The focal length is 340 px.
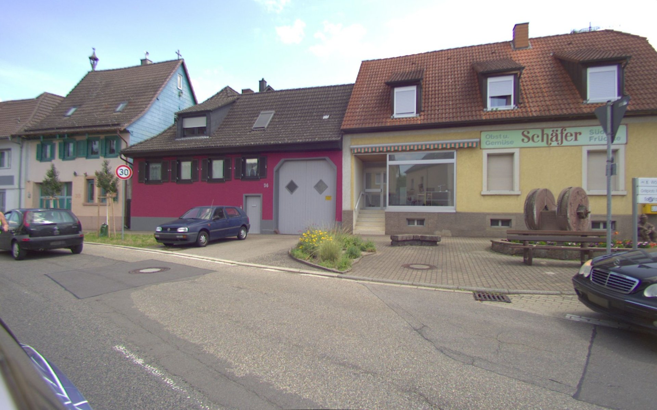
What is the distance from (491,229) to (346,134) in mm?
7375

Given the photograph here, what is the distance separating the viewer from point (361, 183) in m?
17.5

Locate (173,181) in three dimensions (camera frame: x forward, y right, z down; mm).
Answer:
(19001, -8350, -1191)

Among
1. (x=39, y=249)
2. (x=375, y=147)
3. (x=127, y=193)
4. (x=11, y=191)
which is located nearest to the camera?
(x=39, y=249)

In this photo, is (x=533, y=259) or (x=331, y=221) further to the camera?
(x=331, y=221)

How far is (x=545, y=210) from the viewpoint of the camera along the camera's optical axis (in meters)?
10.1

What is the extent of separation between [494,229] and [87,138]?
75.9ft

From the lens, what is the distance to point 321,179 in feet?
54.4

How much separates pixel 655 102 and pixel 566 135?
2.85m

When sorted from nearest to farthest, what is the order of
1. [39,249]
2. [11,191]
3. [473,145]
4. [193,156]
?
[39,249]
[473,145]
[193,156]
[11,191]

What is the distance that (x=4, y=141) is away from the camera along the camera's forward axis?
2352cm

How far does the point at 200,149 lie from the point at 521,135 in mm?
14838

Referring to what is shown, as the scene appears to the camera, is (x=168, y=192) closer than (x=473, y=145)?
No

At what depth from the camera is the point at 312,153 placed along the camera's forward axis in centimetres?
1651

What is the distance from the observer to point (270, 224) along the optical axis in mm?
17093

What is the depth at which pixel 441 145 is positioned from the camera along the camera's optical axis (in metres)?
14.5

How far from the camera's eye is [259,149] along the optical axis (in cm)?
1672

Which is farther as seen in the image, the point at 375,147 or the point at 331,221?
the point at 331,221

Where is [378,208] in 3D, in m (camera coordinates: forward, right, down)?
(17.66, 2.84, 0.24)

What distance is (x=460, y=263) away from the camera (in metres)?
8.11

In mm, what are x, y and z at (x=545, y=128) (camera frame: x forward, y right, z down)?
(13393, 8698, -2861)

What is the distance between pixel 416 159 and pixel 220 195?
10501 mm

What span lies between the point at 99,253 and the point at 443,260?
411 inches
